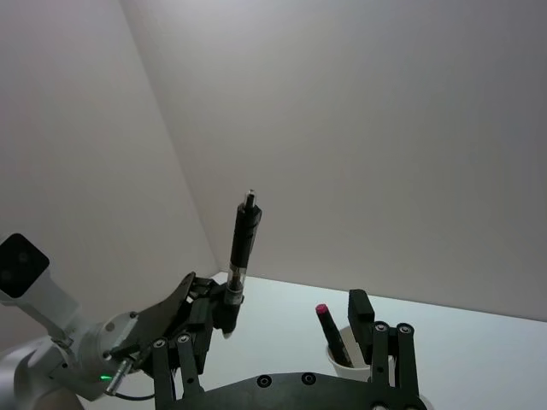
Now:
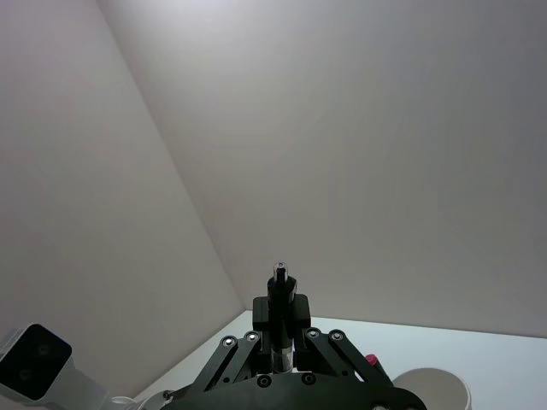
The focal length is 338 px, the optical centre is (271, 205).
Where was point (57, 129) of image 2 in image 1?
[47, 64]
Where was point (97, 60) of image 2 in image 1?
out of view
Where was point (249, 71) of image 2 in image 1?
[246, 30]
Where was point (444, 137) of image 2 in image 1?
[418, 116]
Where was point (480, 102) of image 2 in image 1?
[454, 87]
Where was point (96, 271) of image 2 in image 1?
[76, 210]
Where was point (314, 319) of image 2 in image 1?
[282, 280]
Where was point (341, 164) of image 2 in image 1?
[322, 133]
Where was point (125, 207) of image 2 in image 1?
[110, 152]
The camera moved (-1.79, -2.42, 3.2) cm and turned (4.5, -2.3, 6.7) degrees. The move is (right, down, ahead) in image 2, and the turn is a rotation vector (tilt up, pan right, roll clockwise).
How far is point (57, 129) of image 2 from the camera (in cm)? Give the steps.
In image 1: (47, 64)
Lens distortion: small
With the camera's turn undone = (47, 64) rotated by (-4.5, 2.3, -6.7) degrees = (59, 122)
Shift in y = 122 - 129 = -7 px, too small to triangulate
Depth ≈ 70.7 cm
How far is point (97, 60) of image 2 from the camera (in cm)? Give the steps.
In image 1: out of view, so can't triangulate
Depth ≈ 78.1 cm
